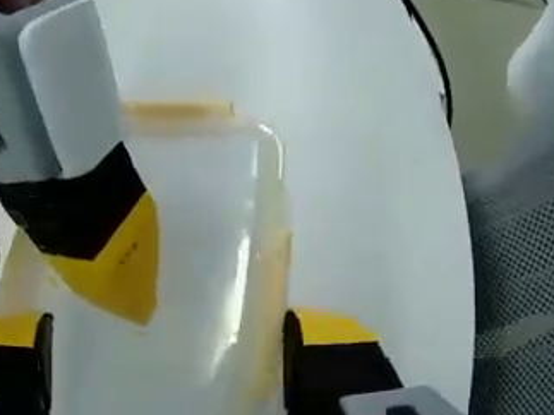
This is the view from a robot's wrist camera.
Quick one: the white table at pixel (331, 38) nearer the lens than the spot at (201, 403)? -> no
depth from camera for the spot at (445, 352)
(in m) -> 0.188 m
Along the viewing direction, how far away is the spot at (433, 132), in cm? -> 24.9 cm
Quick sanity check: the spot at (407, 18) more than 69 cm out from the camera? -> no
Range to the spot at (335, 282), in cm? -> 20.7 cm
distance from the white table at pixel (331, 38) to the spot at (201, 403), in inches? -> 11.3 in
